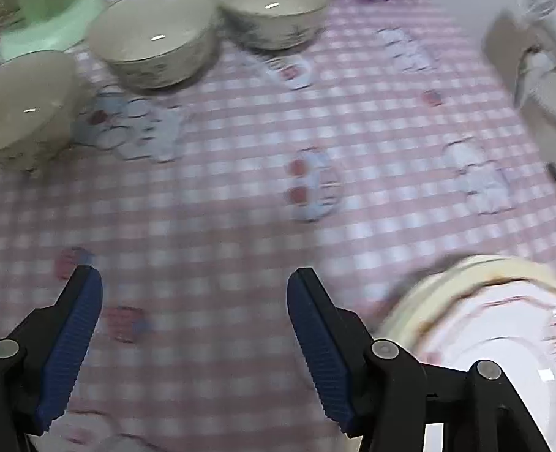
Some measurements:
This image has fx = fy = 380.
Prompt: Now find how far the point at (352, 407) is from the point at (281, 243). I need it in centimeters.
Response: roughly 20.0 cm

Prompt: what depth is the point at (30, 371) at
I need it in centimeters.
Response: roughly 6.5 cm

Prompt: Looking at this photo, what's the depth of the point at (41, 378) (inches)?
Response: roughly 2.5 in

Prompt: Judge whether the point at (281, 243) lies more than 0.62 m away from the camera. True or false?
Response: false

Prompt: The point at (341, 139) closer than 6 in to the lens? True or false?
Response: false

